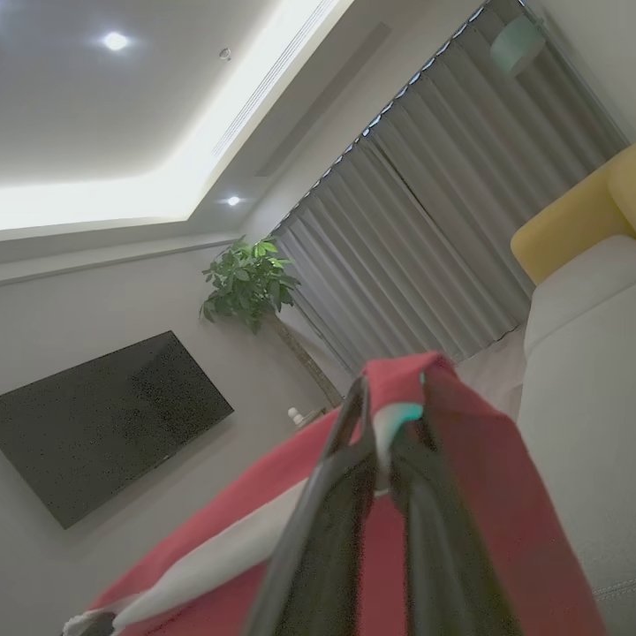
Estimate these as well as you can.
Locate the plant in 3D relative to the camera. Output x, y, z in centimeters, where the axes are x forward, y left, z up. (340.0, 100.9, 57.7)
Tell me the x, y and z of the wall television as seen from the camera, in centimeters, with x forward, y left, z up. (233.9, 154.0, -39.1)
